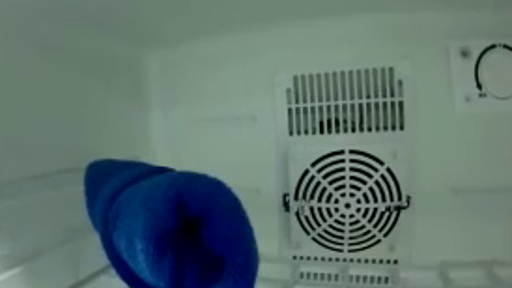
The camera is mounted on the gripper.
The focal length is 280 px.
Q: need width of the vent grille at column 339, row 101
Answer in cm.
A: I'd estimate 4.7 cm.
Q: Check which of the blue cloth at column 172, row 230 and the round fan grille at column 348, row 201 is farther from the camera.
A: I'd go with the round fan grille.
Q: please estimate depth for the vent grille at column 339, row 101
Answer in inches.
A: The vent grille at column 339, row 101 sits about 8.0 in away.
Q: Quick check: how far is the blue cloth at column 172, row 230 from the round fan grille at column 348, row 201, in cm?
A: I get 15.3 cm.
